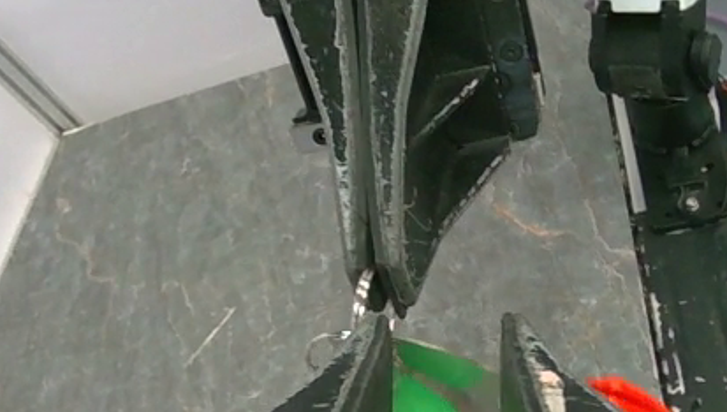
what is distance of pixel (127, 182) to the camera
about 931 millimeters
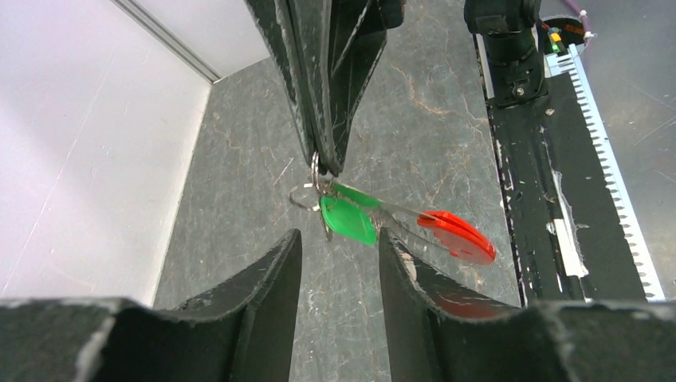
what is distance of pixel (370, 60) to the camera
about 164 millimeters
